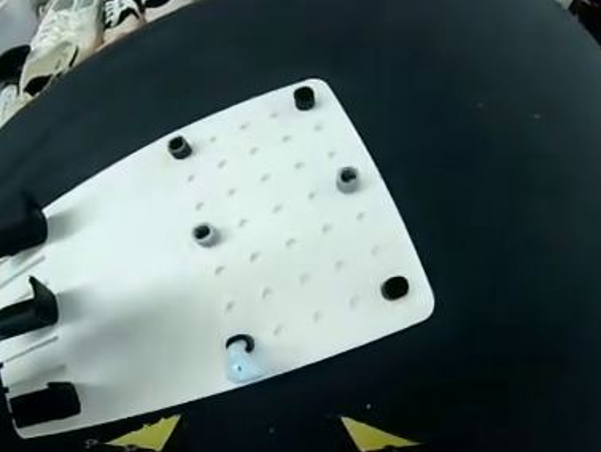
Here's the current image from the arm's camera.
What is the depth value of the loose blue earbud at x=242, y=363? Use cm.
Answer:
12.6
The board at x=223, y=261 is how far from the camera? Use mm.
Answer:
172
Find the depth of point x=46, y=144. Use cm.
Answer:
23.0
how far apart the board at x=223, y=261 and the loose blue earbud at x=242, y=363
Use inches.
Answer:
2.4
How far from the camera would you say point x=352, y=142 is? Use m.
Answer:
0.189
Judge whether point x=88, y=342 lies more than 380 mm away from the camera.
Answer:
No.
